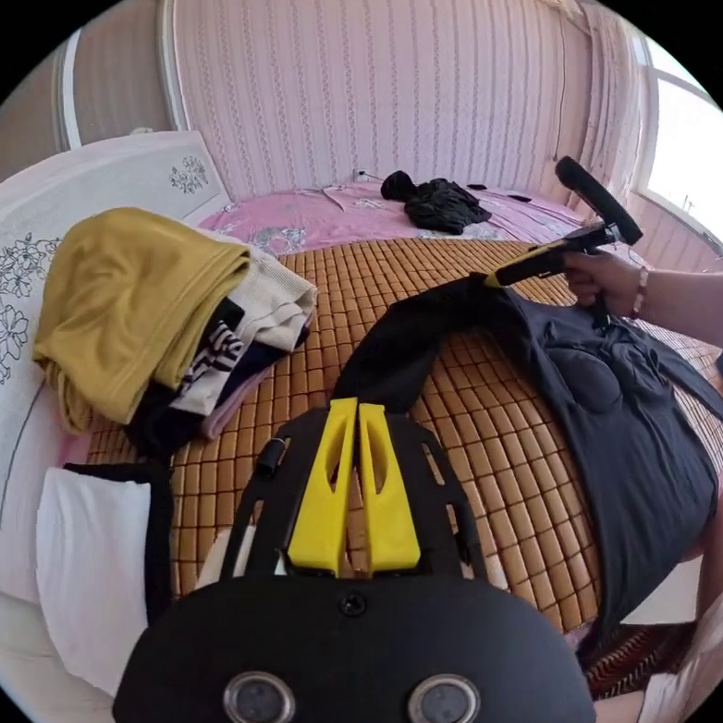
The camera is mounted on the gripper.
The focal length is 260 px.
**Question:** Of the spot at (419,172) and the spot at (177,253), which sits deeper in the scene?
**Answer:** The spot at (419,172).

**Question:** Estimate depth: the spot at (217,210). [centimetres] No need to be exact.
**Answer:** It's 114 centimetres away.

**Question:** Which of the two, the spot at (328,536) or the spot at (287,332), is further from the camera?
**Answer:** The spot at (287,332) is further.

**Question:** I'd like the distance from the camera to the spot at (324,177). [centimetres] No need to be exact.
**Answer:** Approximately 133 centimetres.

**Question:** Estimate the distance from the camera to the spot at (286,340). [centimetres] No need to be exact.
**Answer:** 30 centimetres, roughly.

